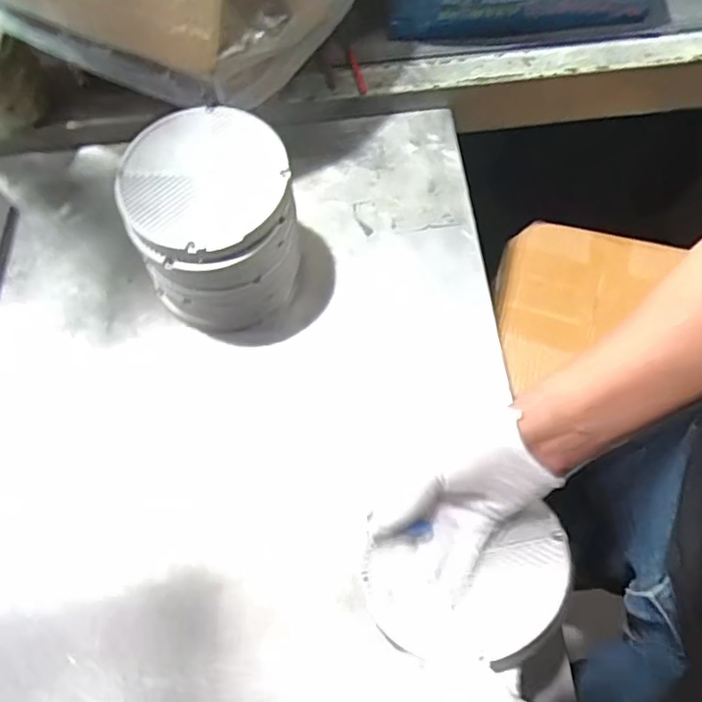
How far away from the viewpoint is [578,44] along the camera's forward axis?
713mm

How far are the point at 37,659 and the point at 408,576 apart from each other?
1.052 feet

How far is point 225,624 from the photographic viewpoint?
494mm

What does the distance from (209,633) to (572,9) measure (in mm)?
756

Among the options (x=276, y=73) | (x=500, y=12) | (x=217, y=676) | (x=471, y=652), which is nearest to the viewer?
(x=471, y=652)

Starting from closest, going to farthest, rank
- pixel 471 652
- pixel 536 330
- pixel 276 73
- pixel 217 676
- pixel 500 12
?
pixel 471 652, pixel 217 676, pixel 276 73, pixel 500 12, pixel 536 330

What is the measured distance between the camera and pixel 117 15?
0.527 metres

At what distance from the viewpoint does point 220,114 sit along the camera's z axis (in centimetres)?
52.8

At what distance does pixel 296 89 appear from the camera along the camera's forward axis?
67.3 centimetres

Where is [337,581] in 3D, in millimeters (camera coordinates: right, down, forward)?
(-12, 193, 500)

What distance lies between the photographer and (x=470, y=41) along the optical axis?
71.7 cm

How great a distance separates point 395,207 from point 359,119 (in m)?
0.141

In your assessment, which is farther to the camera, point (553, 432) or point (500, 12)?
point (500, 12)

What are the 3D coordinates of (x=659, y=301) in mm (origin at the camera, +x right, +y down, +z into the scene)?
(179, -28, 345)

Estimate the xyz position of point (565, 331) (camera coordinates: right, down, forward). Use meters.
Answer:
(0.306, -0.027, 0.853)

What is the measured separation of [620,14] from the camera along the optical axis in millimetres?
702

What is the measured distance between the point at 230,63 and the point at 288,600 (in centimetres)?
47.7

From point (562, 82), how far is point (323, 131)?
0.286 meters

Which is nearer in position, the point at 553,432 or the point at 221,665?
the point at 553,432

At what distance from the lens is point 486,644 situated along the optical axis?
361 mm

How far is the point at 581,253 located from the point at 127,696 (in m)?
0.816

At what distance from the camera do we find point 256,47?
0.543 m

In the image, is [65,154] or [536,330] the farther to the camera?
[536,330]
